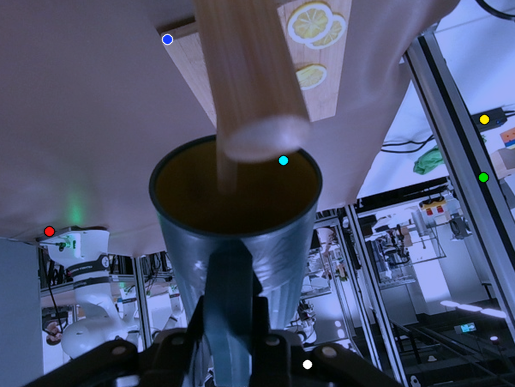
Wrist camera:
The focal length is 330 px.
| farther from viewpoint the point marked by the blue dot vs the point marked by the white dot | The point marked by the blue dot. |
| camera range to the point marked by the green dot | 45.6 cm. |
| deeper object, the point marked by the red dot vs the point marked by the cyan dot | The point marked by the red dot. |
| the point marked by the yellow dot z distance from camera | 94.9 cm. |
